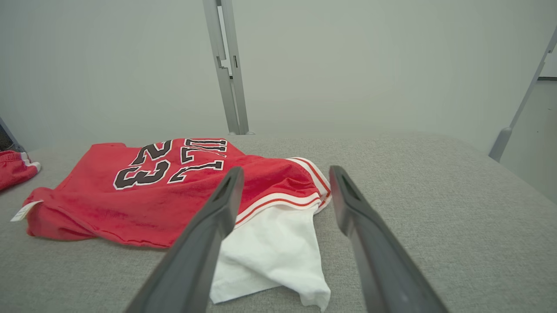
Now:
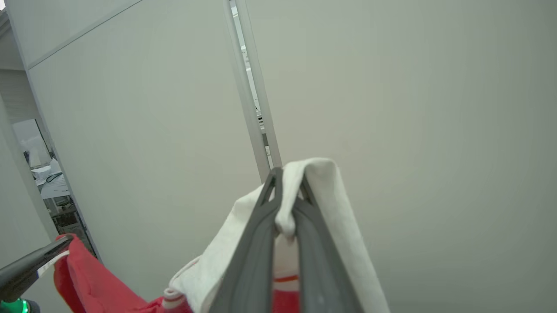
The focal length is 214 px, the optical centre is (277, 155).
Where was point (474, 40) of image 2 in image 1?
out of view
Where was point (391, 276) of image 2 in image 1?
[331, 126]
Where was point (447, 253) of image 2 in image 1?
[379, 103]
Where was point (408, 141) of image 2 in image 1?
out of view
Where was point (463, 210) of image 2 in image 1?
[399, 62]
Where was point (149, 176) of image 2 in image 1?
[73, 15]
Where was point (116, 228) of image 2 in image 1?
[40, 90]
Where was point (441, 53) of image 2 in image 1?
out of view
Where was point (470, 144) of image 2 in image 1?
out of view
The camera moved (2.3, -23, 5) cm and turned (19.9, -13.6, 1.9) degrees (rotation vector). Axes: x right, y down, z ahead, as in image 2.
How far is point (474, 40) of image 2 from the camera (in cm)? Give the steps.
Match in image 1: out of view, so can't triangulate
Depth by eye ≈ 48.0 cm
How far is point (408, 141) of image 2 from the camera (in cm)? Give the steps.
Match in image 1: out of view, so can't triangulate
Depth by eye ≈ 56.5 cm
